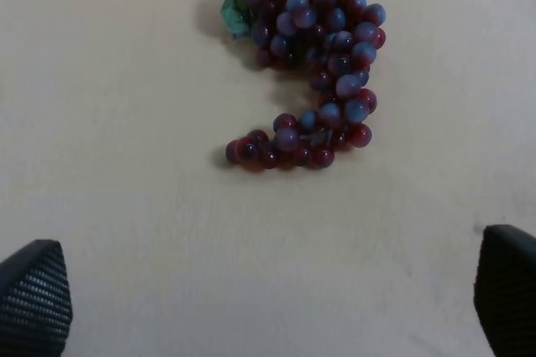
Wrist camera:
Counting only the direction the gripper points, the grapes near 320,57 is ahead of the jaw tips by 12.7 in.
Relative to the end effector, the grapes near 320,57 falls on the right.
